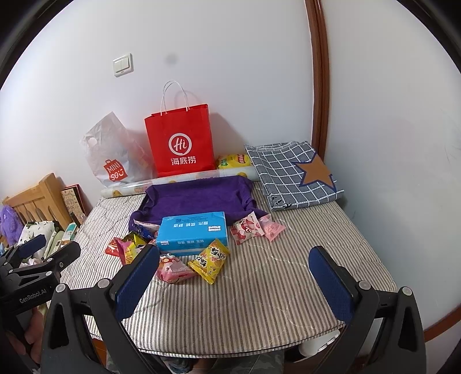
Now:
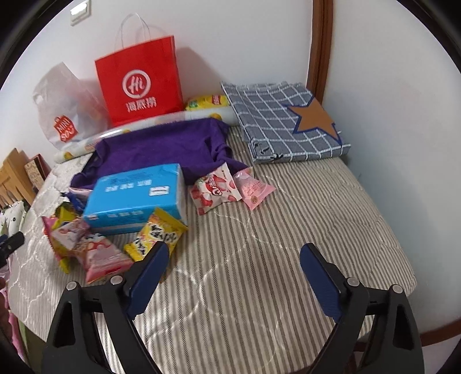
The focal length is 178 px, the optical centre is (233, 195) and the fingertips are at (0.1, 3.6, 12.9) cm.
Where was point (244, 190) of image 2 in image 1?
[266, 229]
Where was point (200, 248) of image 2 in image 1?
[239, 264]
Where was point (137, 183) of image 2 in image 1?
[198, 223]
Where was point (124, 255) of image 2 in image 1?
[188, 267]
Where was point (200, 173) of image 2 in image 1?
[236, 218]
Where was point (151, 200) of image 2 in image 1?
[210, 234]
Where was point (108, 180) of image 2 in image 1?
[173, 219]
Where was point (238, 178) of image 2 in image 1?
[262, 221]
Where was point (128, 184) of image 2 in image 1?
[191, 223]
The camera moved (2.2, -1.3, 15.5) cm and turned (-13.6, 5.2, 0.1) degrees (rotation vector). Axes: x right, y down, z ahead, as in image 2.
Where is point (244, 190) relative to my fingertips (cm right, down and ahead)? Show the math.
Same point in image 1: (266, 229)
Lens distortion: small
Without the rotation = (266, 229) rotated by (13.6, -5.2, -0.1) degrees = (249, 186)
Disparity in x = 249 - 244 = 5 px, too small to triangulate
Depth: about 27.4 cm
Right of the camera = (x - centre x) * depth / focal length = (244 - 233) * 27.4 / 178 = 1.7 cm
Down from the camera = (y - centre y) * depth / focal length = (190 - 195) * 27.4 / 178 = -0.8 cm
From the fingertips = (right, down, depth) - fingertips = (1.7, -0.8, 27.4) - (0.1, 3.6, 12.9) = (1.6, -4.4, 14.5) cm
Would closing now pinch that exact spot? no
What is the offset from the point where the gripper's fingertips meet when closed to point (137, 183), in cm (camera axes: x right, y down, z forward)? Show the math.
Same point in image 1: (198, 223)
Lens distortion: too large to triangulate
Depth: about 22.3 cm
Right of the camera: about -13.4 cm
Down from the camera: about -1.7 cm
From the fingertips = (right, down, depth) - fingertips = (-13.4, -1.7, 22.3) - (0.1, 3.6, 12.9) = (-13.5, -5.3, 9.4) cm
Would closing now pinch that exact spot? no
